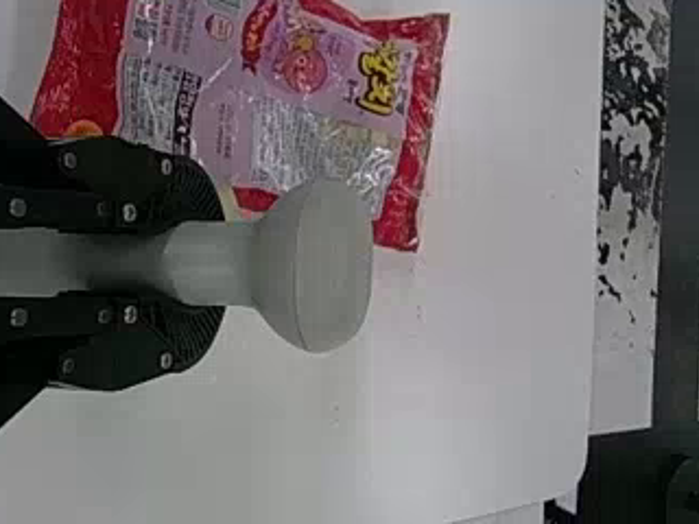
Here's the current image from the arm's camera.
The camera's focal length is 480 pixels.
Distance (the surface at (466, 313), the surface at (612, 175)) - 1.531 m
Distance (the surface at (411, 405), the surface at (523, 453)) - 0.136 m
Distance (the surface at (488, 260), the surface at (291, 400)) - 0.204 m
viewer distance to the surface at (523, 453) - 0.427 m
distance camera to the surface at (291, 400) - 0.333 m
the surface at (488, 260) depth - 0.411 m
